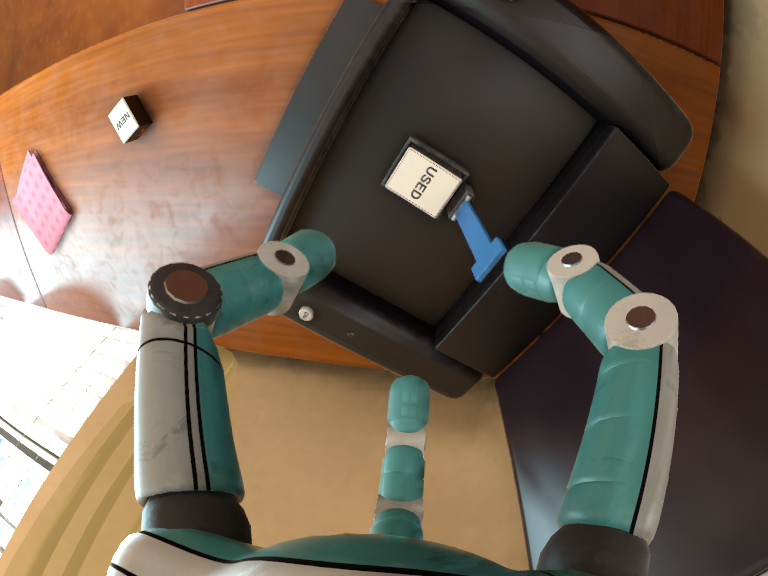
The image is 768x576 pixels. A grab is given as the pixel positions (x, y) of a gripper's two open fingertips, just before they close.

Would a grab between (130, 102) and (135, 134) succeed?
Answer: No

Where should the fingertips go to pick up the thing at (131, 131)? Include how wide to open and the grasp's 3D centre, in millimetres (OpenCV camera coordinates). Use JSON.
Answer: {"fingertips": [[123, 91], [146, 146]], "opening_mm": 89, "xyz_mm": [-327, -222, 361]}

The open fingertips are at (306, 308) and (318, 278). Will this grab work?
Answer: No

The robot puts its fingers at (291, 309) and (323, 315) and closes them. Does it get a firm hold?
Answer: Yes

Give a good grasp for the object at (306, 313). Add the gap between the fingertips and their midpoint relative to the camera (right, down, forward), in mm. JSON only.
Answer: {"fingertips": [[288, 308], [326, 316]], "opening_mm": 39, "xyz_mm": [-76, 24, 356]}

